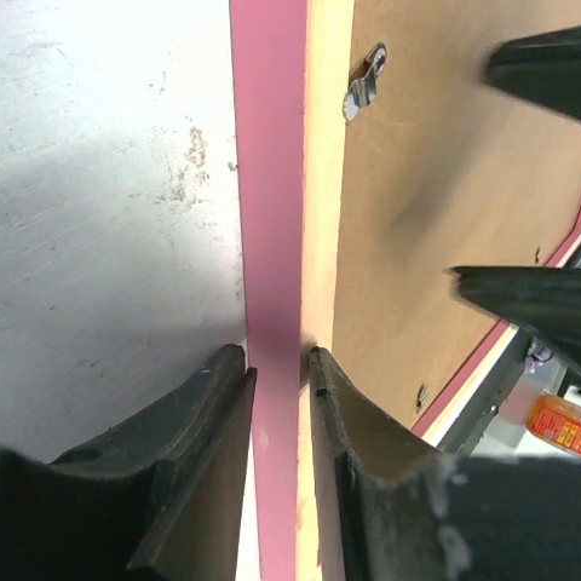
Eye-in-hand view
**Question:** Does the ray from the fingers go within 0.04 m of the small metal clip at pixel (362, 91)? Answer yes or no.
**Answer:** no

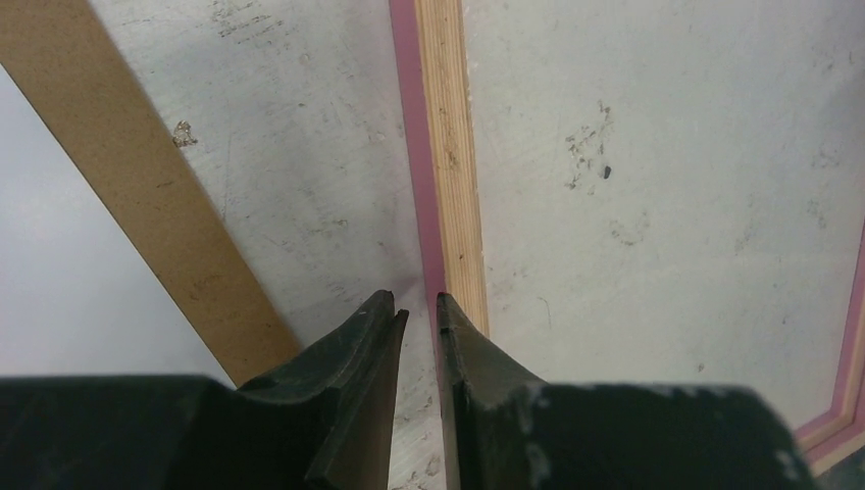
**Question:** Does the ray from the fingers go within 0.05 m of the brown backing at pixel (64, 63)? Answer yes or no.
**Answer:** no

